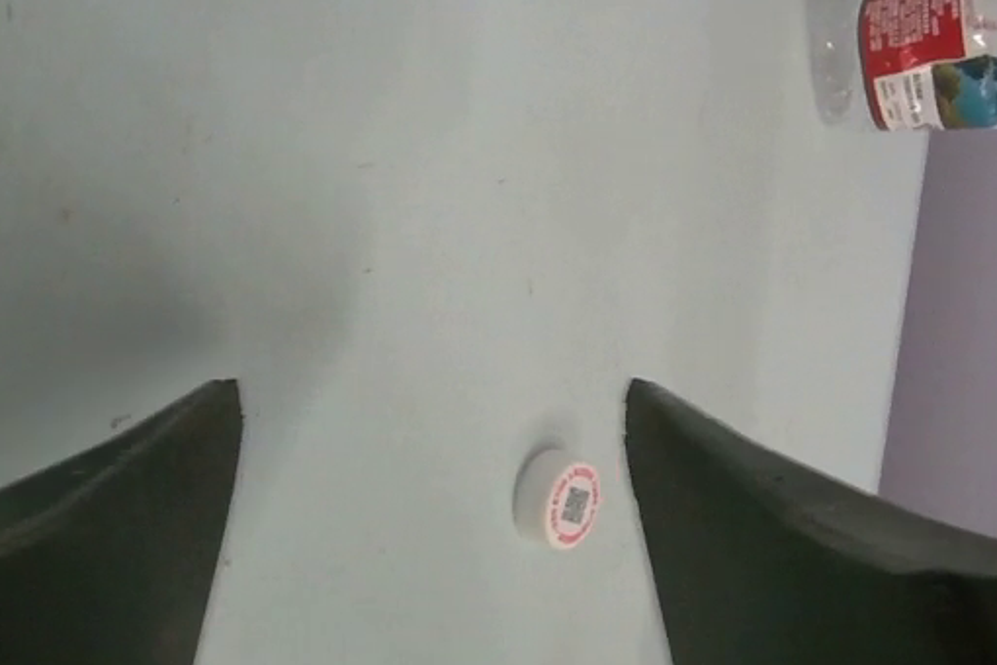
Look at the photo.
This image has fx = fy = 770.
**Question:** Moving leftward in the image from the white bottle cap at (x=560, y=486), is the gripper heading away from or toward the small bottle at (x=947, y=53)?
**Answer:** Away from.

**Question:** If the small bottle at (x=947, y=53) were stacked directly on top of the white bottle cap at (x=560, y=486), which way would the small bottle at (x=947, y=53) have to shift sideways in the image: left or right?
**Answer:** Left.

